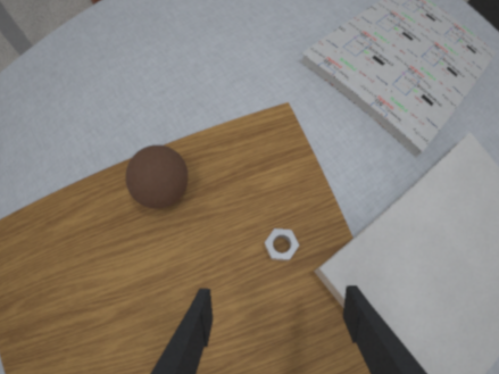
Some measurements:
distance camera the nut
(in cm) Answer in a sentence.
It's about 28.6 centimeters away.
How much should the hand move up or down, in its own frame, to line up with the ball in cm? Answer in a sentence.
Jog 6.0 centimeters up.
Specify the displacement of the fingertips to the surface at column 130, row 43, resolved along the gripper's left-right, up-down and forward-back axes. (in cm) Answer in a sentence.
Shift 17.7 centimeters left, 21.2 centimeters up and 24.5 centimeters forward.
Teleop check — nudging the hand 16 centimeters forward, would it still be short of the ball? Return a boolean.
false
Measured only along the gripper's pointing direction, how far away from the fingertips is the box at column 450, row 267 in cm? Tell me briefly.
Estimated 7.1 centimeters.
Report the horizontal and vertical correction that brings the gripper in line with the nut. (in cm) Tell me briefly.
Roughly 1.4 centimeters right and 0.2 centimeters up.
